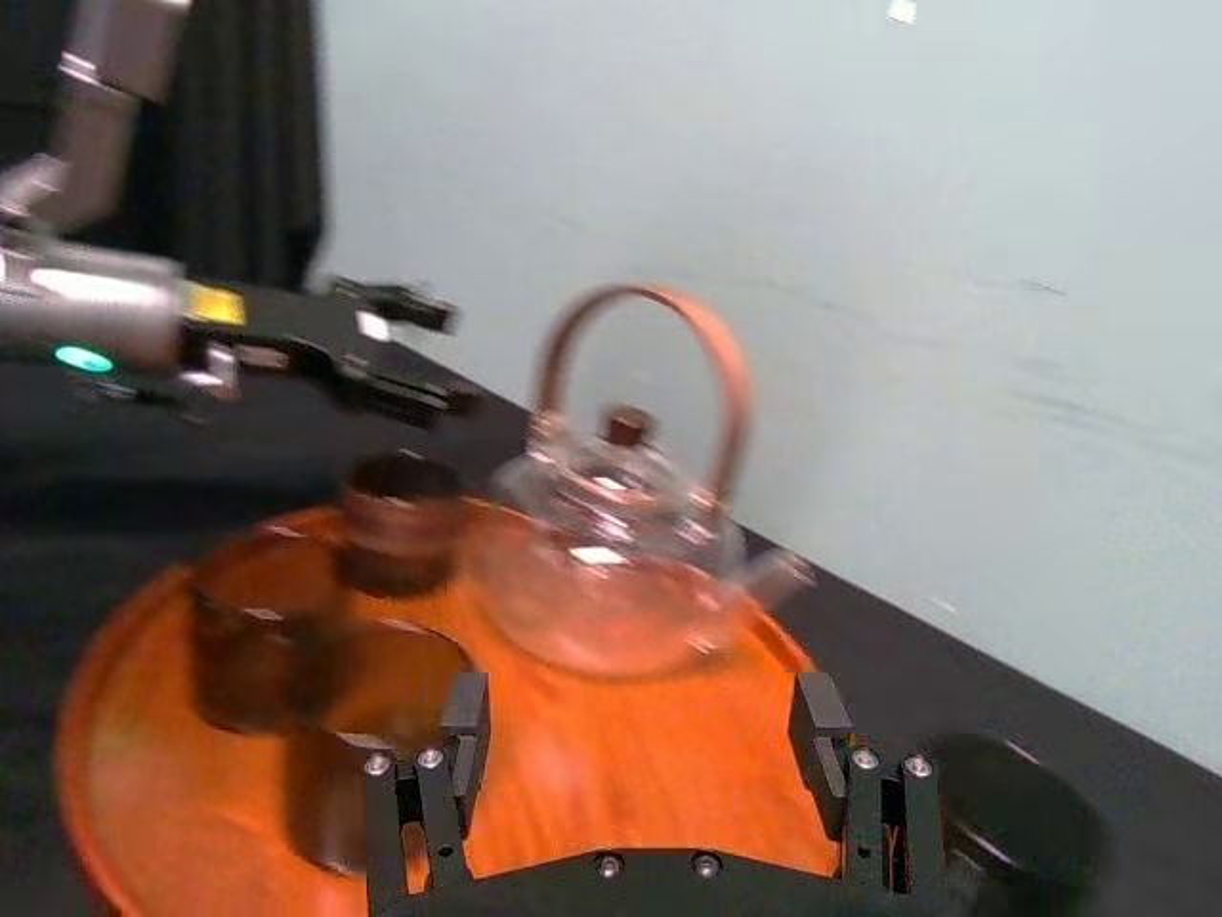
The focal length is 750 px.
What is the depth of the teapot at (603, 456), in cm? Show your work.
Actual size ≈ 19.0 cm
Endpoints: (561, 321), (671, 669)
Apparent size = √((671 - 561)² + (669 - 321)²) = 365 px
Depth = focal length × actual size / apparent size = 750 × 19.0 / 365 = 39.0 cm
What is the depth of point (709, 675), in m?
0.397
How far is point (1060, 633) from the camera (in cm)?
45.7
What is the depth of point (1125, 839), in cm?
34.2
